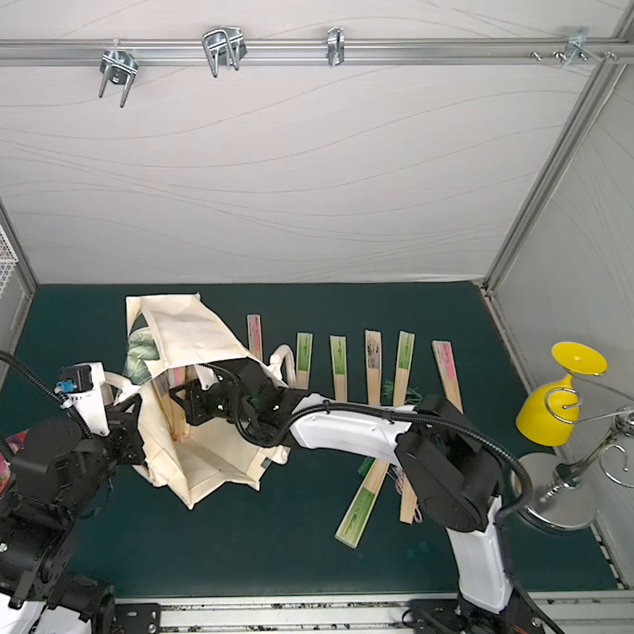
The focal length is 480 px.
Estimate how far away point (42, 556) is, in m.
0.474
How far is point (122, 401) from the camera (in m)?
0.653
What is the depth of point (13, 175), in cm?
102.3
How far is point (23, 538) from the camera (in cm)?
48.7
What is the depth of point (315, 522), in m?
0.860
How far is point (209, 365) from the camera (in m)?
0.673
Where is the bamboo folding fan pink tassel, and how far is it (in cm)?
(371, 340), 112.5 cm
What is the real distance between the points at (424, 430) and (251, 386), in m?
0.244
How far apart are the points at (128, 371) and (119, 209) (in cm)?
53.8
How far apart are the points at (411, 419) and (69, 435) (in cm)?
37.9
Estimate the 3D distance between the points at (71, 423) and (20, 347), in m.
0.680
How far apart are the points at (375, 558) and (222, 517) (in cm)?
27.2
